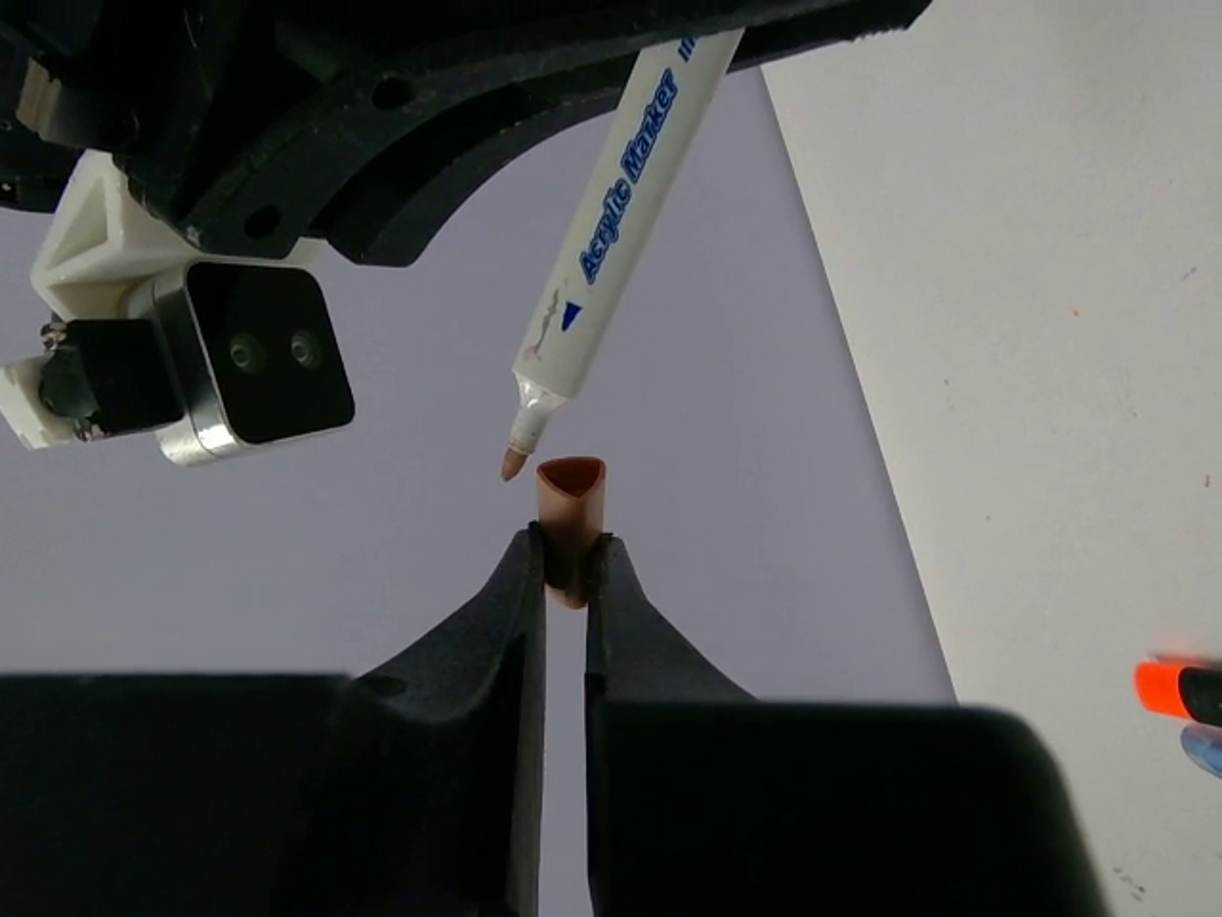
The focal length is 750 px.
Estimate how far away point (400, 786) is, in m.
0.041
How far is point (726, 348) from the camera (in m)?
0.706
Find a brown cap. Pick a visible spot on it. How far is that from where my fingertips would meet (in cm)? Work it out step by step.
Where the fingertips would meet: at (578, 552), depth ~ 14.9 cm
Brown cap: at (569, 486), depth ~ 13.6 cm
Ahead = object depth - fingertip depth = 13.6 - 14.9 = -1.3 cm
Right of the fingertips ~ -0.1 cm
Down from the fingertips ~ -1.4 cm
Straight-line distance = sqrt(ahead**2 + right**2 + down**2) = sqrt((-1.3)**2 + (-0.1)**2 + (-1.4)**2) = 1.9 cm
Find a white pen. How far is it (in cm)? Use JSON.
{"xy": [673, 85], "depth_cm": 11.0}
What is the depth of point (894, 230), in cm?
55.9
